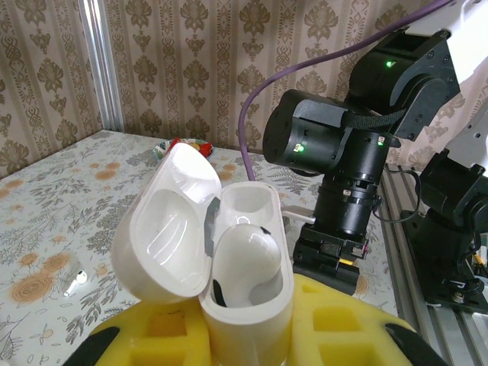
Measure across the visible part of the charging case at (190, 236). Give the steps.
Real size ≈ 4.3 cm
Edge pixels: (136, 198), (291, 306)
Apparent size = √((291 − 136)² + (306 − 198)²) = 189 px
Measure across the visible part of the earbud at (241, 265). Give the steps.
Real size ≈ 1.7 cm
Edge pixels: (213, 265), (280, 265)
Apparent size = 280 − 213 = 67 px
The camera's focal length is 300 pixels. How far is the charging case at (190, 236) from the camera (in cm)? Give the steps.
Distance from the camera = focal length × real size ÷ apparent size = 300 × 4.3 ÷ 189 = 6.8 cm
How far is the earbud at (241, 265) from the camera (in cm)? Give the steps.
Distance from the camera = focal length × real size ÷ apparent size = 300 × 1.7 ÷ 67 = 7.6 cm
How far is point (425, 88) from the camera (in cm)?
24.1
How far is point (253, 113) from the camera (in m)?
0.739
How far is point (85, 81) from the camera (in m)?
0.748
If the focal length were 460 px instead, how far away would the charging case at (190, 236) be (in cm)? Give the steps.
Distance from the camera = focal length × real size ÷ apparent size = 460 × 4.3 ÷ 189 = 10.5 cm
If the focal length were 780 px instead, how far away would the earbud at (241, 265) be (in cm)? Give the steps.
Distance from the camera = focal length × real size ÷ apparent size = 780 × 1.7 ÷ 67 = 19.8 cm
